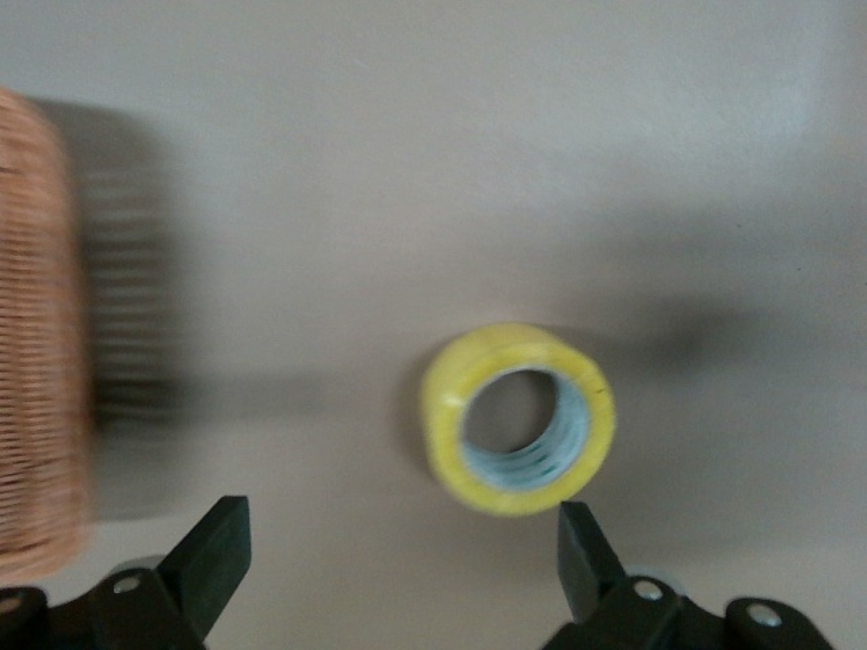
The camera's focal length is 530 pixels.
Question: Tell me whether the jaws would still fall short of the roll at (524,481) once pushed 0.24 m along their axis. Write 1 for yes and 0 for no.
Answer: 0

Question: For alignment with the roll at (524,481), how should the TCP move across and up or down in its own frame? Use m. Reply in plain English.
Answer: It's 0.064 m to the right and 0.045 m down.

